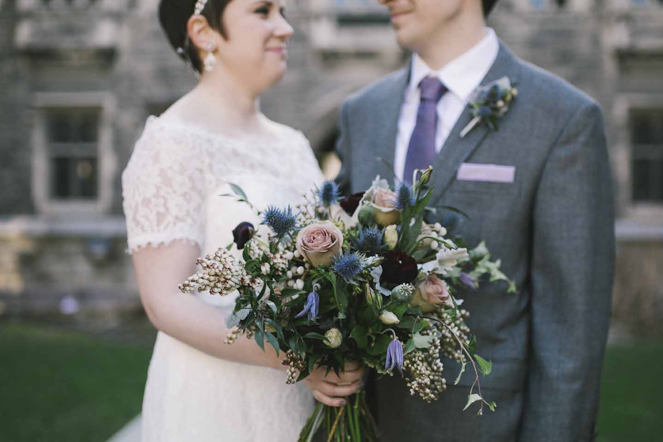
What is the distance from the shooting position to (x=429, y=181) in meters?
2.15

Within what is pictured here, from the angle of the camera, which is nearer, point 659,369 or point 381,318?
point 381,318

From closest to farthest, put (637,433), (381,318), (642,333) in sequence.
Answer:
(381,318) < (637,433) < (642,333)

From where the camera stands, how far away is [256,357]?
1965 millimetres

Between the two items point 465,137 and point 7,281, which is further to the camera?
point 7,281

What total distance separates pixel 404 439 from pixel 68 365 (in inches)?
282

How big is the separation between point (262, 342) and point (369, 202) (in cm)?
43

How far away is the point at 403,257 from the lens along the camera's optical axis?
171 cm

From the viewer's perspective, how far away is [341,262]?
161cm

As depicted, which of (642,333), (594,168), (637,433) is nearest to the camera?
(594,168)

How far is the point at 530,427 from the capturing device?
204 cm

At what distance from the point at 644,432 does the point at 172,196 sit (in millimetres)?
5028

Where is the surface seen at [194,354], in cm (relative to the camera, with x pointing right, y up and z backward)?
(-40, -39, -222)

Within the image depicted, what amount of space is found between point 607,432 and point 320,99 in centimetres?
738

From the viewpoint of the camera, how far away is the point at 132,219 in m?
2.13

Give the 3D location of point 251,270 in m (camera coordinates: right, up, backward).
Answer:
(-0.18, -0.11, -1.71)

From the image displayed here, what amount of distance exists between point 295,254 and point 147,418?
2.97ft

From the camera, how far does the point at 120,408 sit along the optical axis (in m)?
6.66

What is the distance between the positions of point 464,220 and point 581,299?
38cm

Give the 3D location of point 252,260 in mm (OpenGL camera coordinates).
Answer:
(-176, -88, -1713)

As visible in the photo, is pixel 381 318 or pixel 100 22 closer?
pixel 381 318

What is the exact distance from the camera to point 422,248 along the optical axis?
182cm

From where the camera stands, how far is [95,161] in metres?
12.4
